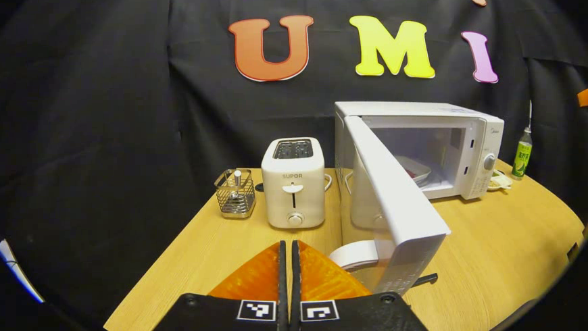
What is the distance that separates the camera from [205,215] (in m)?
0.50

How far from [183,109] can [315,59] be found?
1.815 feet

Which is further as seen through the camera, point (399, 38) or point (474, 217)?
point (399, 38)

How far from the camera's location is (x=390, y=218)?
11.0cm

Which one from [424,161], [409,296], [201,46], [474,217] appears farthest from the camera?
[201,46]

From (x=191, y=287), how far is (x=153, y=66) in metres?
0.81

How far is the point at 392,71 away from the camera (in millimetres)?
711

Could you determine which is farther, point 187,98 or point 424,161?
point 187,98

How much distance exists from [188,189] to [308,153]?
62.9cm

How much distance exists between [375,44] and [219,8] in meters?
0.65

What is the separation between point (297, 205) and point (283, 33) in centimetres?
69.2

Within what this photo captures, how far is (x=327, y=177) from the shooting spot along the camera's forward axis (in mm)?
663

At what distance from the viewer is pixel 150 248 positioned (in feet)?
2.20

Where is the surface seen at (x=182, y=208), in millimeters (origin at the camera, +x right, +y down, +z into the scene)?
(-471, 212, 813)

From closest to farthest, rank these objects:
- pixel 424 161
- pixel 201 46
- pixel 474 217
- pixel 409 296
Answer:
pixel 409 296 < pixel 474 217 < pixel 424 161 < pixel 201 46

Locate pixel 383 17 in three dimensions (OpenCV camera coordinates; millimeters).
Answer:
(368, -675, 627)

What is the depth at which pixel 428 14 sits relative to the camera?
584mm

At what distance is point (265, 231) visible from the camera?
45.3cm

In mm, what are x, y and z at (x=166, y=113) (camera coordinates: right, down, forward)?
(-489, -217, 702)

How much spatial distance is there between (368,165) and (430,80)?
2.697ft

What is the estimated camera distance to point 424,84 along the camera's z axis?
707 mm

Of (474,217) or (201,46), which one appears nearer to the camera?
(474,217)

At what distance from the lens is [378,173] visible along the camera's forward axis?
0.16 m
